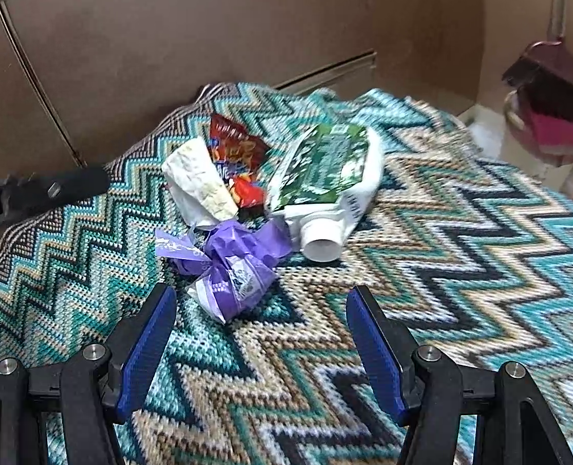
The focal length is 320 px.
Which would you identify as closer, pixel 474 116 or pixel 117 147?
pixel 117 147

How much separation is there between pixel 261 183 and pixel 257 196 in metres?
0.02

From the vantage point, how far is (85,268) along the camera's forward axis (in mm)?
236

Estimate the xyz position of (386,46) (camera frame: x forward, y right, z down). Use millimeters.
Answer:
(560, 219, -385)

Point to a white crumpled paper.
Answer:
(198,182)

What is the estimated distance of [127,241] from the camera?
0.25 meters

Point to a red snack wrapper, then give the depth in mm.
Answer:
(239,156), 247 mm

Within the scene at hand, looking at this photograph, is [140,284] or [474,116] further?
[474,116]

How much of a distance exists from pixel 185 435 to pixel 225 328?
0.07 meters

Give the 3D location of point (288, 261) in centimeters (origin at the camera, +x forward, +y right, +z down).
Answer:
(20.8, 0.1, 1.9)

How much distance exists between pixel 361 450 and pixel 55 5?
0.49 m

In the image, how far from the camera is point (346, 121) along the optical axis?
11.12 inches

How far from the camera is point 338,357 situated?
164mm

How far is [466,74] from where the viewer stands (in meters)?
0.82

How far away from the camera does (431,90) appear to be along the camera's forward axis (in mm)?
749

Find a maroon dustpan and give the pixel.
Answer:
(567,134)

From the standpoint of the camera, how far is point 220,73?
413mm

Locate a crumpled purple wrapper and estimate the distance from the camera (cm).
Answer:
(226, 262), 17.1 cm

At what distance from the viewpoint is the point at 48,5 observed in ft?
0.70

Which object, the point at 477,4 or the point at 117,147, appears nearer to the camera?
the point at 117,147

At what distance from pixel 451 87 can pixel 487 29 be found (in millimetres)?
283
